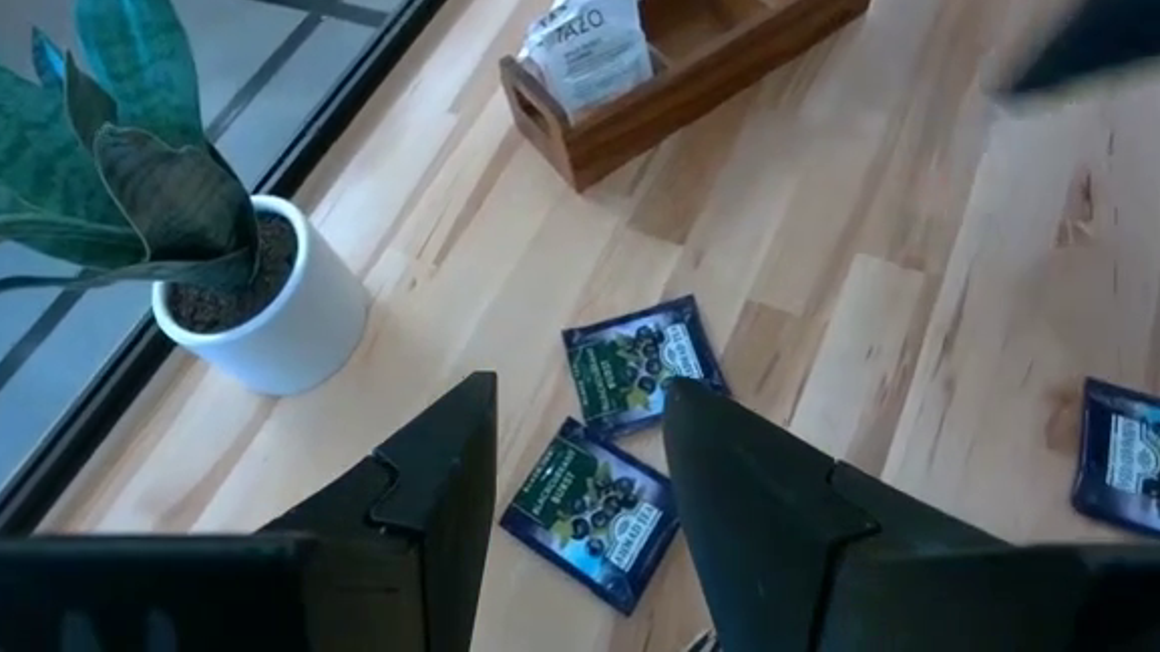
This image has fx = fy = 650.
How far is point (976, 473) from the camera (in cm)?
29.3
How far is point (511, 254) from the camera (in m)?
0.407
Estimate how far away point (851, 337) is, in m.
0.337
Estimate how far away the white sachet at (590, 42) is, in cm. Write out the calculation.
Real size ≈ 7.5 cm
Endpoints: (530, 74), (640, 16)
Apparent size = √((640 - 530)² + (74 - 16)²) = 124 px
Distance from the camera = focal length × real size / apparent size = 650 × 7.5 / 124 = 39.3 cm
